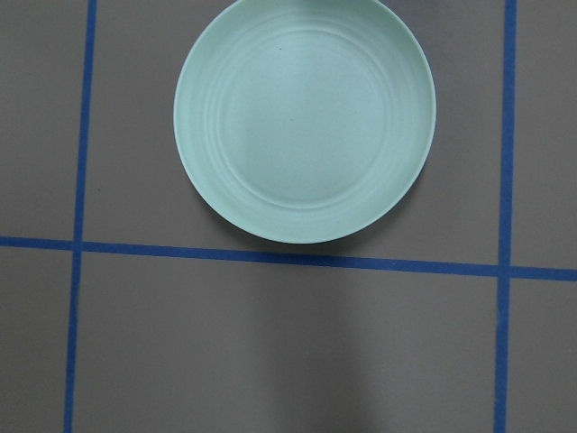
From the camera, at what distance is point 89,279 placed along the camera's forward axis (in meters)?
0.421

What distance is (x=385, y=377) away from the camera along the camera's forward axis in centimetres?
37.5

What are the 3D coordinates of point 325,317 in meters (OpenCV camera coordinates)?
(0.034, 0.095, 0.384)

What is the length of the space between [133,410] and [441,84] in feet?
1.402

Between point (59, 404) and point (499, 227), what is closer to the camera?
point (499, 227)

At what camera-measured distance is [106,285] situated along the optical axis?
41.8 centimetres

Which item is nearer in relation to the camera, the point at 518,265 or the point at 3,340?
the point at 518,265

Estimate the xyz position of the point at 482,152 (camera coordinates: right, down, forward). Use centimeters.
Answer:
(17.1, -5.5, 36.7)

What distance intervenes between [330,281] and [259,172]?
121 millimetres

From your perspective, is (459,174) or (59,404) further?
(59,404)

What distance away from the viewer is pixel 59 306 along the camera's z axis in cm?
42.6

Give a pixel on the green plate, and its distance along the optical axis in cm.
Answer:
[305, 117], 38.7 cm

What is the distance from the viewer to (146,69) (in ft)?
1.372

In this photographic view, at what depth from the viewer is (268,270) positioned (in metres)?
0.394

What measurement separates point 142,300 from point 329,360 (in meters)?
0.191

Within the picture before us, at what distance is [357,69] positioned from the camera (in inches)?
14.97

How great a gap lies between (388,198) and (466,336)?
5.55 inches

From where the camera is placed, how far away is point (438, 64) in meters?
0.375
